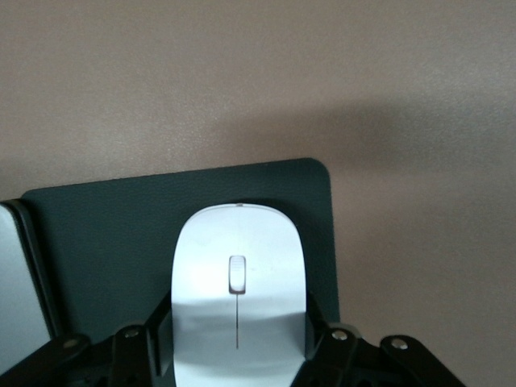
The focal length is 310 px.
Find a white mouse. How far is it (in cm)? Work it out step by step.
Location: (239, 284)
Edges: (172, 295), (305, 295)
Size in the image = 305 − 172 = 133 px
Real size ≈ 5.7 cm
Distance = focal length × real size / size in the image = 310 × 5.7 / 133 = 13.3 cm
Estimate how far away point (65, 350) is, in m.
0.102
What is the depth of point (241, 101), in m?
0.148
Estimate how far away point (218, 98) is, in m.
0.149
